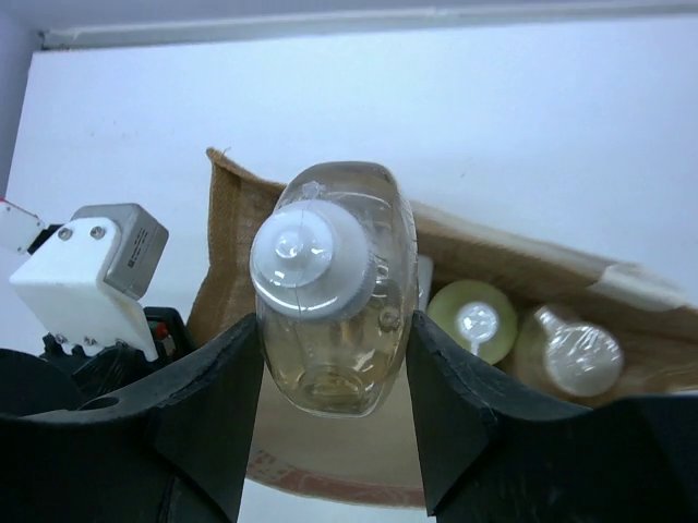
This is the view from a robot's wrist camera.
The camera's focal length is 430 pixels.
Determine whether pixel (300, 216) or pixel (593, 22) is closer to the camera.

Pixel (300, 216)

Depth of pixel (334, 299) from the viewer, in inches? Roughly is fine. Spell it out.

Four inches

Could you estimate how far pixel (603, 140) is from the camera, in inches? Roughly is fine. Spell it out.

Nineteen inches

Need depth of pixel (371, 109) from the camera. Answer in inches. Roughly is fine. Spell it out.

Twenty-one inches

